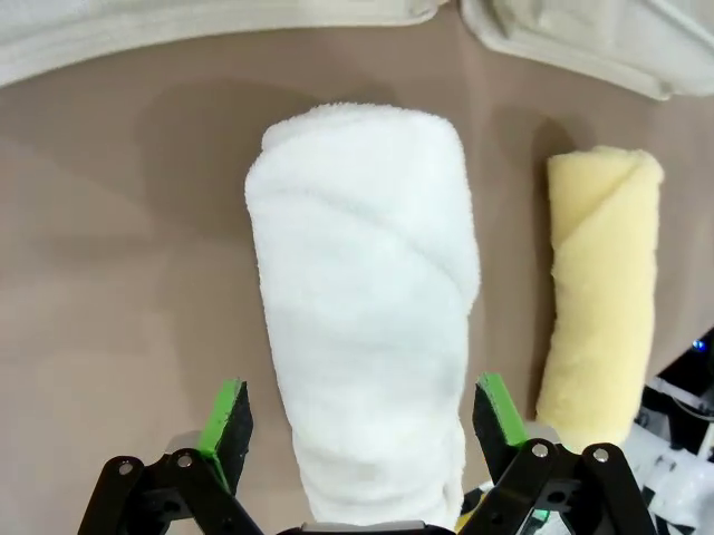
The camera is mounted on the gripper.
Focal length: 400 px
Question: I need to know which of the point at (508, 208) and the point at (29, 359) is farther from the camera.
Answer: point at (508, 208)

Question: I need to know which of the point at (399, 259) and the point at (240, 213) is farther from the camera.
Answer: point at (240, 213)

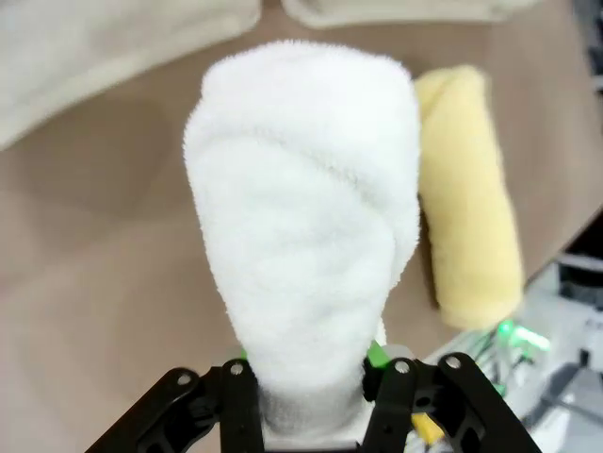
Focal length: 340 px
Question: I need to know which of the point at (537, 375) and the point at (502, 37) is farther from the camera.
Answer: point at (537, 375)

Question: I need to know which of the point at (416, 301) and the point at (62, 26) is farther from the camera.
Answer: point at (416, 301)

